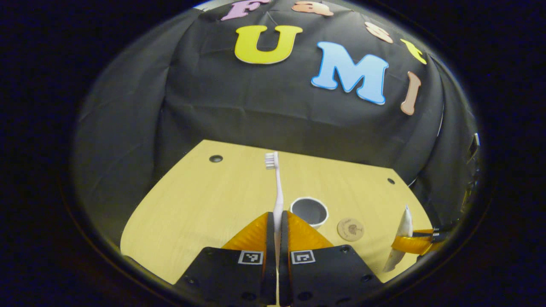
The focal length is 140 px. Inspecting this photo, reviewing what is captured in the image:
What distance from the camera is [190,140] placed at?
692 mm

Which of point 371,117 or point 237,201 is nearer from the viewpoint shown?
point 237,201

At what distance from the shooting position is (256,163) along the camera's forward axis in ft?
1.794

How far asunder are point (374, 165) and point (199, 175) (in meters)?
0.948

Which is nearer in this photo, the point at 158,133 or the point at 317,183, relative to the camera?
the point at 317,183

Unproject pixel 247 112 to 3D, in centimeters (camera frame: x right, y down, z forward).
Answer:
(-12.4, -23.7, 61.0)

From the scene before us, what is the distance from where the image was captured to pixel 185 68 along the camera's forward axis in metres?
0.459

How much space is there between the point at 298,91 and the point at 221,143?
478mm

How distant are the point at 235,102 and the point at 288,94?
0.249 metres

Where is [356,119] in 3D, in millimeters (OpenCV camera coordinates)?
(413, -209, 565)

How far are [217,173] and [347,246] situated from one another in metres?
0.468

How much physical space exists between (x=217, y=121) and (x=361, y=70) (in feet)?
2.589

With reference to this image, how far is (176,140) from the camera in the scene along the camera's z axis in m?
0.689

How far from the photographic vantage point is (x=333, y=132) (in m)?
0.615

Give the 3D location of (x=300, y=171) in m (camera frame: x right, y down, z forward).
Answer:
(0.112, 0.067, 0.539)

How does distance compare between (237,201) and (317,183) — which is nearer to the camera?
(237,201)

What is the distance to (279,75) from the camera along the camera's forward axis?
0.508 meters

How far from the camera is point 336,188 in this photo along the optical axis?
0.463m

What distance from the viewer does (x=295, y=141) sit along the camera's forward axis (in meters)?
0.659

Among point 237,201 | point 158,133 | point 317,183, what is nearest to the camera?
point 237,201

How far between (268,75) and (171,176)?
2.026 feet

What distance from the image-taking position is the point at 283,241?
8.8 centimetres

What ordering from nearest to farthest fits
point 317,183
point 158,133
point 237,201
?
1. point 237,201
2. point 317,183
3. point 158,133
